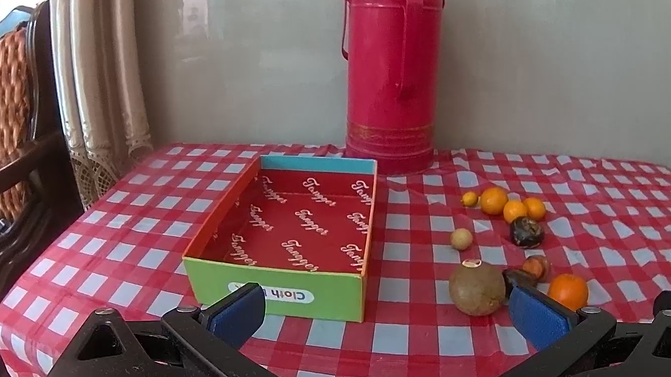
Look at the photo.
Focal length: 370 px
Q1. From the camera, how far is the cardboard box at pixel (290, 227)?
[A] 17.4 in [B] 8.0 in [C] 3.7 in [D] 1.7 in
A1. [A]

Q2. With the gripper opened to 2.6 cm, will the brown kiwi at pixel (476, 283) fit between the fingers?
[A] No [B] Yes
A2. [A]

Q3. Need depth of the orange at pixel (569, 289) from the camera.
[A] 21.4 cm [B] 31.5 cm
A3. [B]

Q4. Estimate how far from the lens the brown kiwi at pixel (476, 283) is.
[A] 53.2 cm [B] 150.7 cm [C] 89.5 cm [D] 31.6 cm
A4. [D]

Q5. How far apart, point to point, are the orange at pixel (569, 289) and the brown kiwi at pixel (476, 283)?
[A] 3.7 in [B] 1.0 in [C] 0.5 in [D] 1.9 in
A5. [A]

